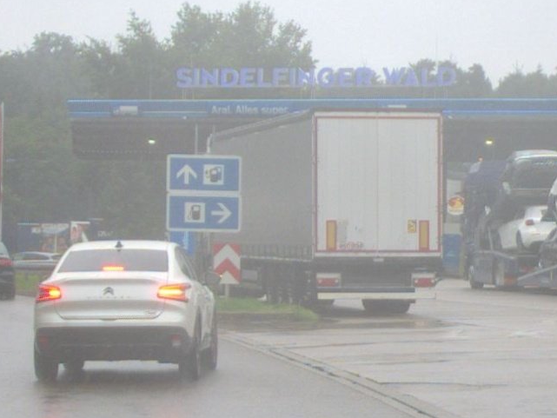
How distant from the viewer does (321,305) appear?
178 ft

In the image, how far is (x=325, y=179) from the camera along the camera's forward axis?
57.4m

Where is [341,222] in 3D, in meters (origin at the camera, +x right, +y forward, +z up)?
(1.21, 56.99, -0.25)

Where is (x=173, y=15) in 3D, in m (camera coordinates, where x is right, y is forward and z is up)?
(-2.11, 60.01, 3.86)

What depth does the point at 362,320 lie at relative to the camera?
5733 centimetres

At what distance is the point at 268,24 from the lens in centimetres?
5994

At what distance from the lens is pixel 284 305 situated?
177 ft

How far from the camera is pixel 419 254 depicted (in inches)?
2259

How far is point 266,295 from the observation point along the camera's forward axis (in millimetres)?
56407

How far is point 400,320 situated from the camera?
188 feet

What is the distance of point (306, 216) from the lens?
57.3 metres
